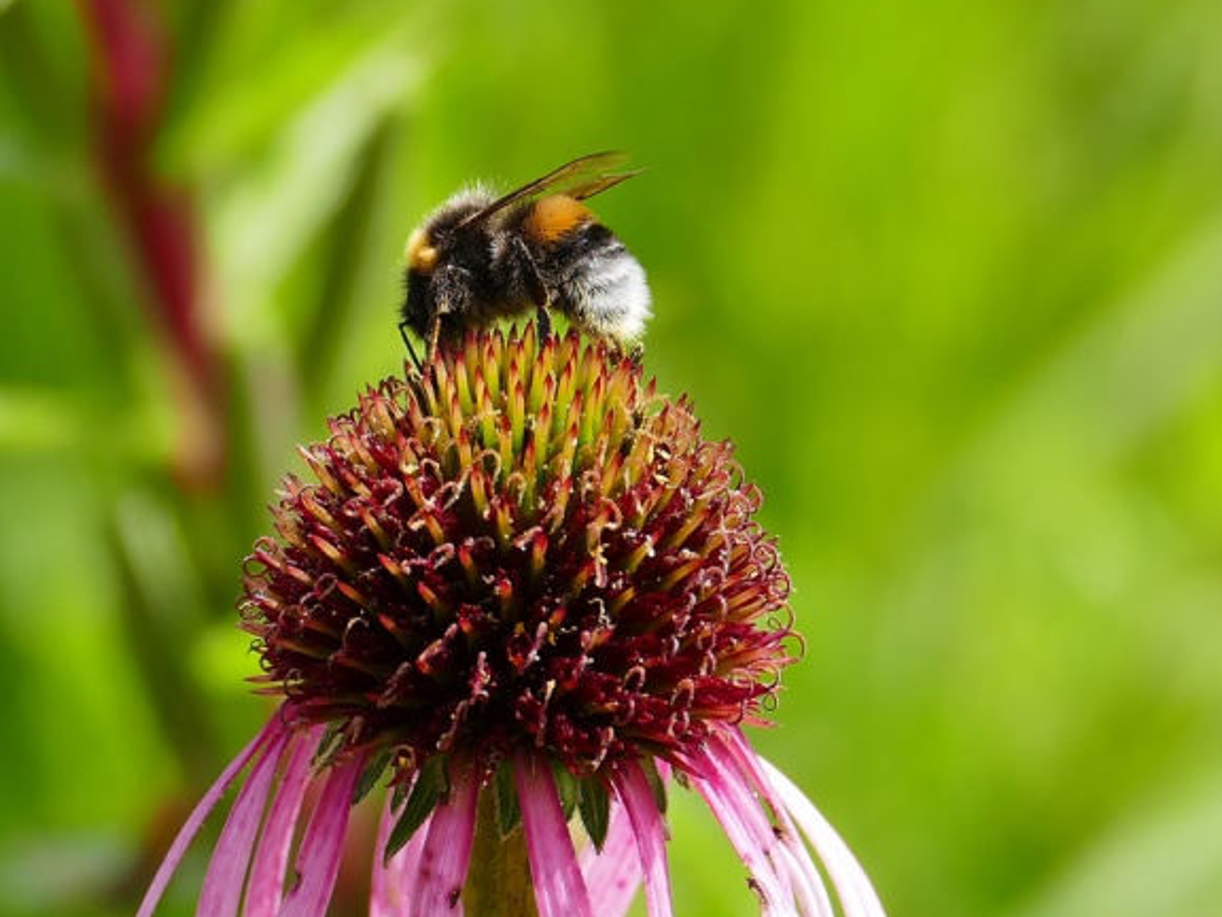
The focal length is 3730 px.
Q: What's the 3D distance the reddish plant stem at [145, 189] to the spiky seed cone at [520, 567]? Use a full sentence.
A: The reddish plant stem at [145, 189] and the spiky seed cone at [520, 567] sit about 8.6 cm from each other.
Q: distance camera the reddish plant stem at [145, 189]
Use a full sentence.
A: In camera coordinates, the reddish plant stem at [145, 189] has a depth of 30.6 cm.
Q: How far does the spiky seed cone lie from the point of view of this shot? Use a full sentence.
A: The scene depth at the spiky seed cone is 23.1 cm.
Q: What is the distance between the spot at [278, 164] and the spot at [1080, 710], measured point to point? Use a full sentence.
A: The distance of the spot at [278, 164] from the spot at [1080, 710] is about 15.6 cm.
